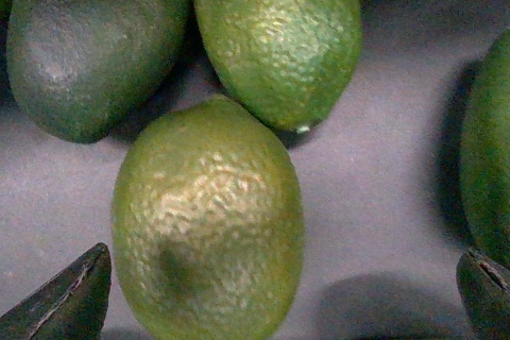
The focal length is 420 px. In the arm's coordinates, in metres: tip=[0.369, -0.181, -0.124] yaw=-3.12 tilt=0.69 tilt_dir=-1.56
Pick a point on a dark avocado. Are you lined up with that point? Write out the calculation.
Dark avocado: at (95, 24)
Going straight down, the gripper lands at: (273, 257)
Offset right in the image ≈ -0.057 m
Offset up in the image ≈ 0.070 m
Image right, in the arm's axes = (cos(yaw), sin(yaw)) = (cos(-3.12), sin(-3.12)) = (-1.000, -0.022)
Image up, in the arm's axes = (-sin(yaw), cos(yaw)) = (0.022, -1.000)
Move = offset right × image right + offset up × image up = -0.057 × (-1.000, -0.022) + 0.070 × (0.022, -1.000) = (0.059, -0.069) m
Goal = tip + move = (0.369, -0.181) + (0.059, -0.069) = (0.428, -0.250) m
Length of the move = √(0.059² + (-0.069)²) = 0.091 m
Lined up (within 0.02 m)? 0.091 ≥ 0.02, so no
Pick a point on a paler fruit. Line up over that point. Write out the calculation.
Paler fruit: at (206, 226)
Going straight down, the gripper lands at: (273, 257)
Offset right in the image ≈ -0.021 m
Offset up in the image ≈ 0.008 m
Image right, in the arm's axes = (cos(yaw), sin(yaw)) = (cos(-3.12), sin(-3.12)) = (-1.000, -0.022)
Image up, in the arm's axes = (-sin(yaw), cos(yaw)) = (0.022, -1.000)
Move = offset right × image right + offset up × image up = -0.021 × (-1.000, -0.022) + 0.008 × (0.022, -1.000) = (0.021, -0.008) m
Goal = tip + move = (0.369, -0.181) + (0.021, -0.008) = (0.390, -0.189) m
Length of the move = √(0.021² + (-0.008)²) = 0.022 m
Lined up already (within 0.02 m)? 0.022 ≥ 0.02, so no
